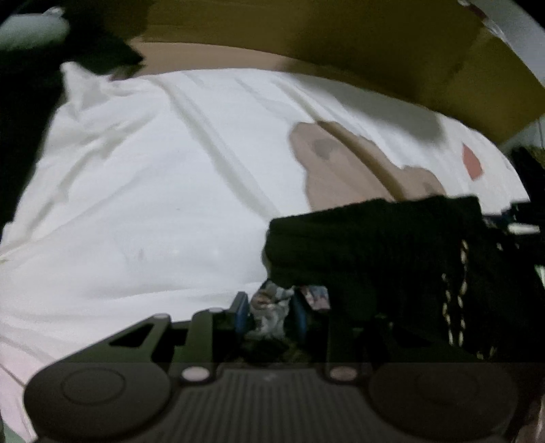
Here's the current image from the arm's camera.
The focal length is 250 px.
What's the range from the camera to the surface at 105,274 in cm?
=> 14.4 cm.
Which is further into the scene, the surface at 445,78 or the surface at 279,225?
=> The surface at 445,78.
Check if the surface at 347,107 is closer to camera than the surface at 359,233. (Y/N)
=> N.
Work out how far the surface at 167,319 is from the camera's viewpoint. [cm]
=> 9.0 cm.
